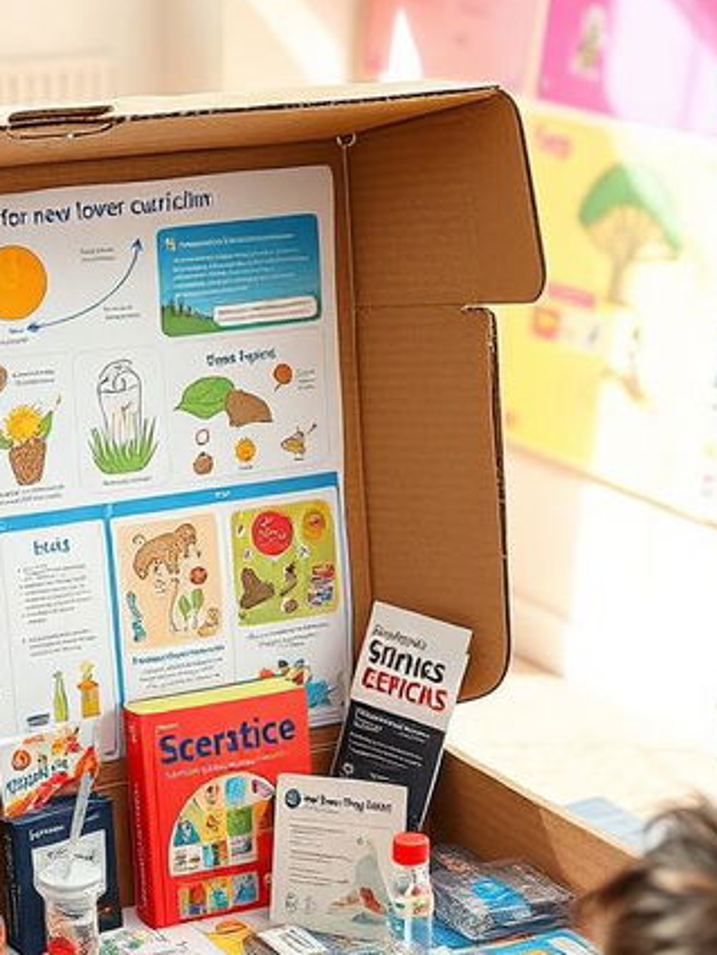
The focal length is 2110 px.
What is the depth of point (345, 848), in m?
1.921
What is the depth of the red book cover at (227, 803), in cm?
193.9
